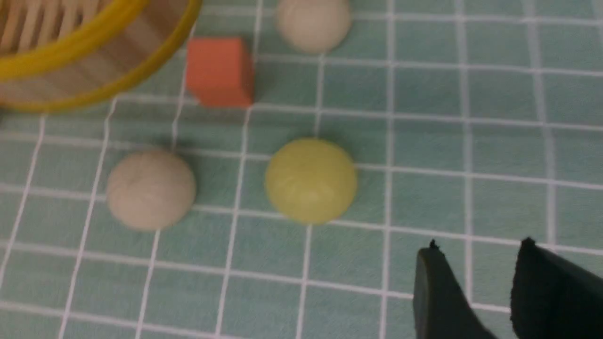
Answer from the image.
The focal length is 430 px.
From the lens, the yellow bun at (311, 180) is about 24.2cm away.
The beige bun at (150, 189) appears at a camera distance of 25.4cm.
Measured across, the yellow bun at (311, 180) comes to 5.5cm.
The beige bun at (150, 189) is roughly 5.3cm across.
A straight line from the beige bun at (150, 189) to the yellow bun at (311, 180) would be 9.6cm long.
